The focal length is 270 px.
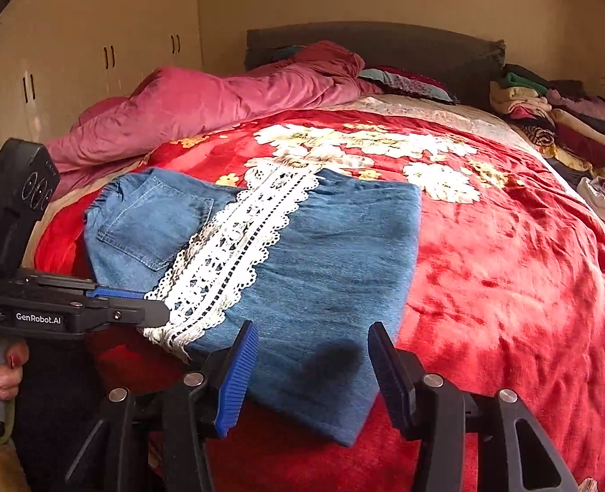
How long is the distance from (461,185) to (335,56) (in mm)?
1487

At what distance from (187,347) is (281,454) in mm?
77

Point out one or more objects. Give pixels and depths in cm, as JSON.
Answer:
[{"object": "denim pants", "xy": [271, 254], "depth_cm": 18.9}, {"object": "pink quilt", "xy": [211, 102], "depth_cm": 55.7}, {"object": "red flowered blanket", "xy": [511, 280], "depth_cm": 17.0}]

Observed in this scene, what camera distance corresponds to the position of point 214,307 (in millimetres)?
160

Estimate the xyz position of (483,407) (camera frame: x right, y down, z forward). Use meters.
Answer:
(0.056, 0.049, 0.057)

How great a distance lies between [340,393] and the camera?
0.113m

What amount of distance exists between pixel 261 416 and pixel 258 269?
0.314ft

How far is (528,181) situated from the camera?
0.300m

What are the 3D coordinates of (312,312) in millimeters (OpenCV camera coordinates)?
(6, 39, 154)

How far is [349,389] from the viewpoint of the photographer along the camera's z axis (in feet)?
0.375

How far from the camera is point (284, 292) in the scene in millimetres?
167

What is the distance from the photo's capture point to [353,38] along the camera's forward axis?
155.9 cm

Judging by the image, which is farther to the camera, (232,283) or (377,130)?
(377,130)

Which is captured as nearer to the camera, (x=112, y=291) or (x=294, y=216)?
(x=112, y=291)

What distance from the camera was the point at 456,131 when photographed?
55.4 centimetres

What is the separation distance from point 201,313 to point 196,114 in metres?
0.556

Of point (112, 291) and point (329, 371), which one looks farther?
point (112, 291)

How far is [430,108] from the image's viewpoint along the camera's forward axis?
1.032m
